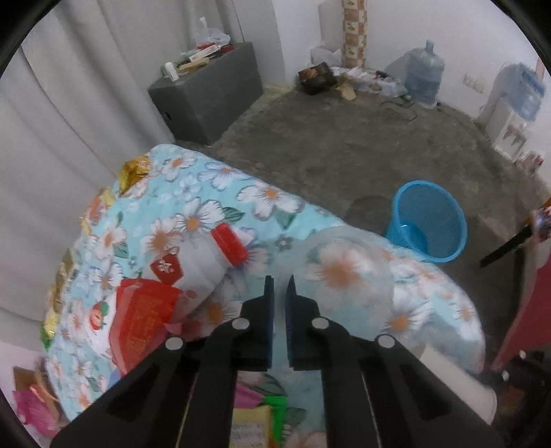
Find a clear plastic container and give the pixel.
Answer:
(348, 276)

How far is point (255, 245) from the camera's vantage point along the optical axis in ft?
0.58

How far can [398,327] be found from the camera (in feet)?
0.41

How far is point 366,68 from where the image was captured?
3.092 ft

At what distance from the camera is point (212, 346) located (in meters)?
0.06

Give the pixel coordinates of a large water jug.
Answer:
(424, 76)

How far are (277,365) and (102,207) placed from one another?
1.014 ft

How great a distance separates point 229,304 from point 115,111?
89.8 centimetres

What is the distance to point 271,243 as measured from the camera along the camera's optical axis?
0.576ft

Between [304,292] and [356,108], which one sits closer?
[304,292]

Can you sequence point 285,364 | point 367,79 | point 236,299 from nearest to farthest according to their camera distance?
point 285,364 < point 236,299 < point 367,79

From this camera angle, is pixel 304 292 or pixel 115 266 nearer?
pixel 304 292

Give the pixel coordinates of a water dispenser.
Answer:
[517, 103]

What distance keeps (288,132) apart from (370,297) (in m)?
0.84

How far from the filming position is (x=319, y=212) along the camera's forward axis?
0.19 m

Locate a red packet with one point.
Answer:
(145,321)

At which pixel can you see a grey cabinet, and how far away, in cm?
[207,93], 72.4 cm

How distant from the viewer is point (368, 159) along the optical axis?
2.334ft

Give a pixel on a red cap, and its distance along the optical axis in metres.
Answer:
(229, 244), 0.150 metres

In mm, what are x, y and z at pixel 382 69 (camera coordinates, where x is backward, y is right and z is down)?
(-957, 720, -1064)

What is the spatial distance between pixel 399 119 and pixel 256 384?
114.4 cm

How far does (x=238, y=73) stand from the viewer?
0.79 meters

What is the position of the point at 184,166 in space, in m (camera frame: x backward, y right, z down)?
(-0.247, -0.117, -0.080)
